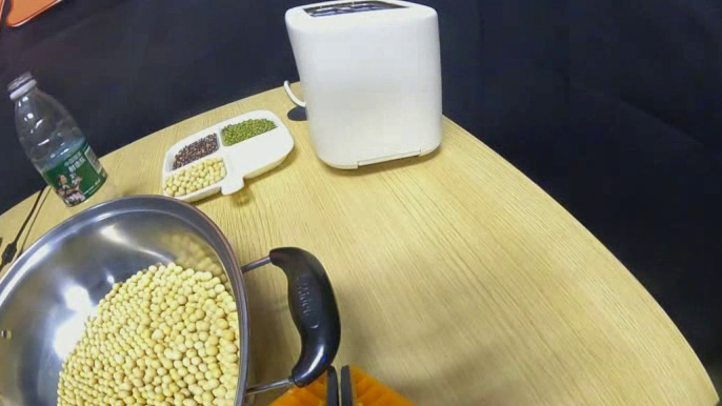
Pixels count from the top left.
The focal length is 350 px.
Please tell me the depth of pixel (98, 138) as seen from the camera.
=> Approximately 0.507 m.
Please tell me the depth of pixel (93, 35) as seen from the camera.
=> Approximately 0.378 m.
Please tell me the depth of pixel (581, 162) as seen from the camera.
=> Approximately 0.590 m.
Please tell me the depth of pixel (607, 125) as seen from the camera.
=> Approximately 0.495 m.
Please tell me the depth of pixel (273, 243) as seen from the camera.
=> Approximately 0.255 m.
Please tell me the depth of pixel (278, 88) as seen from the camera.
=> Approximately 0.538 m.
